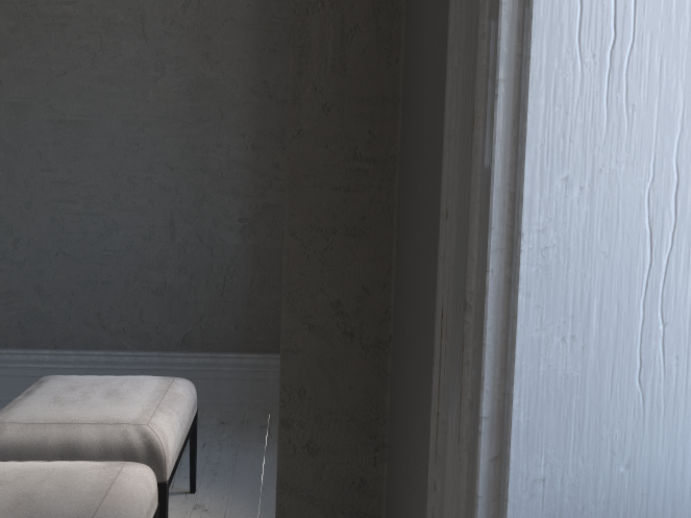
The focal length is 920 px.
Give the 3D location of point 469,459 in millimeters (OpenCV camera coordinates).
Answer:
(107, 172, 792)

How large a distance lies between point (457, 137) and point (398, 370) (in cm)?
75

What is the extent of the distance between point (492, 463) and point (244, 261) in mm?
3966

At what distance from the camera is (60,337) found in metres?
4.67

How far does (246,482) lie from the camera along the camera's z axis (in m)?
3.64

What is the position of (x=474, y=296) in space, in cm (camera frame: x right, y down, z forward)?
(11, 3, 78)

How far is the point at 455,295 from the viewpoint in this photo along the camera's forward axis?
86 centimetres

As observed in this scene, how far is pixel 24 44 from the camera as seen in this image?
4.52 meters

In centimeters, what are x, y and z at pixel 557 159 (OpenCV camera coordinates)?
(17, -8, 72)

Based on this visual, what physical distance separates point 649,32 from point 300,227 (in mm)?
975

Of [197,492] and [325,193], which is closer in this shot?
[325,193]

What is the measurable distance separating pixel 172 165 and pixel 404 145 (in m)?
3.22

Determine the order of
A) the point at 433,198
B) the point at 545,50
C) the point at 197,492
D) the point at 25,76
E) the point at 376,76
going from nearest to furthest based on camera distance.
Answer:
1. the point at 545,50
2. the point at 433,198
3. the point at 376,76
4. the point at 197,492
5. the point at 25,76

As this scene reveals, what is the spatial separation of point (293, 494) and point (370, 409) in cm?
21

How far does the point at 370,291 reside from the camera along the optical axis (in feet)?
5.40

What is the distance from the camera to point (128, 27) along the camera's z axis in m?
4.54

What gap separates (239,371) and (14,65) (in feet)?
6.04

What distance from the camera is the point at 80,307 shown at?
4.66m

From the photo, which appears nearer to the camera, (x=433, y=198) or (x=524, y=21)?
(x=524, y=21)

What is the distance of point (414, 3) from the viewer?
148 cm

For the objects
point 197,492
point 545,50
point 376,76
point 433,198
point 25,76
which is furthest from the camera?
point 25,76

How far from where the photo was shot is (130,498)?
2.21 metres

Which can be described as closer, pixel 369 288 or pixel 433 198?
pixel 433 198
